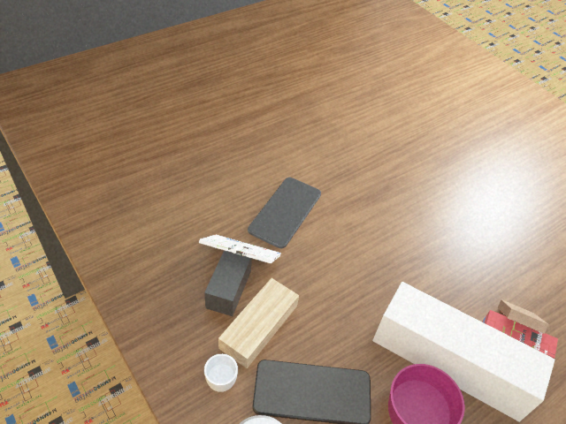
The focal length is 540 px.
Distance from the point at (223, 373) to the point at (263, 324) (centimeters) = 8.3
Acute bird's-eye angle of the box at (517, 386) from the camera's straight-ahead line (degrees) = 64
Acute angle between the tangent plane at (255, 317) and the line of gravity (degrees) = 90
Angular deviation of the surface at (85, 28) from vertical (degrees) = 0
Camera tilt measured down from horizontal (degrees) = 49
